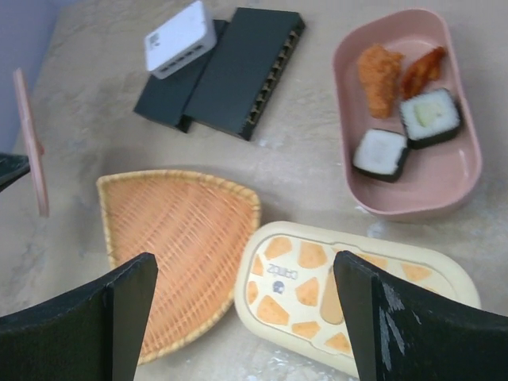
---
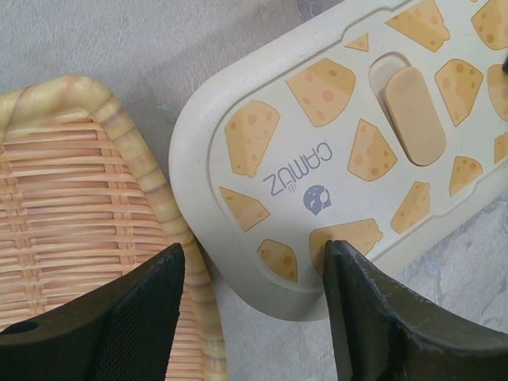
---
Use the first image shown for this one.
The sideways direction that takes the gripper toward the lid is left.
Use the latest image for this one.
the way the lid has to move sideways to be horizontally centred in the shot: left.
